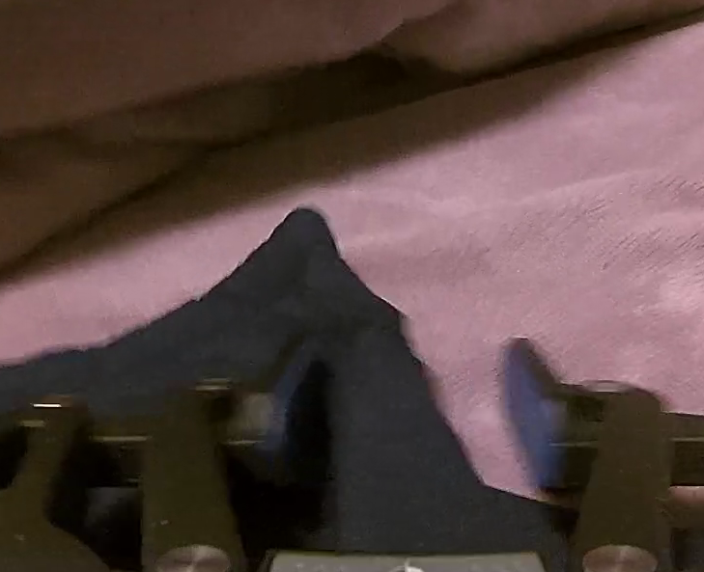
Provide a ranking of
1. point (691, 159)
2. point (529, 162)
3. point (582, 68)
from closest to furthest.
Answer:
point (691, 159) → point (529, 162) → point (582, 68)

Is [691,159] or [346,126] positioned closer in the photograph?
[691,159]

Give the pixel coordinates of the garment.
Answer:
(301, 294)

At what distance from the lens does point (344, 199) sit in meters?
0.23

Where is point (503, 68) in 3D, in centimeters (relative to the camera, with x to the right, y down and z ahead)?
(5.5, -7.9, 24.9)

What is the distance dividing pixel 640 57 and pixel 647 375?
0.14 meters

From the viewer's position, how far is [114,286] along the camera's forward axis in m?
0.24

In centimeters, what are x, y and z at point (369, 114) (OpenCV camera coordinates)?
(0.6, -6.4, 26.4)

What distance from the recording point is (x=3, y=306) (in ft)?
0.81

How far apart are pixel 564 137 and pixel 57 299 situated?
0.592 feet

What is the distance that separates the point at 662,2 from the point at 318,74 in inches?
5.17

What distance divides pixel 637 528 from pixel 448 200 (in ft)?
0.52

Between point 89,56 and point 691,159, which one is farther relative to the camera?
point 89,56

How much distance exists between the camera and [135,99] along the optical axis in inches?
9.17

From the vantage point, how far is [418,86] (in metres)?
0.26

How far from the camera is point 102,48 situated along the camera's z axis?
212mm

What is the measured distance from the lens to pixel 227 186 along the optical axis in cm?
25.8

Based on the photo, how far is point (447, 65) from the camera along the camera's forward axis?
0.804ft
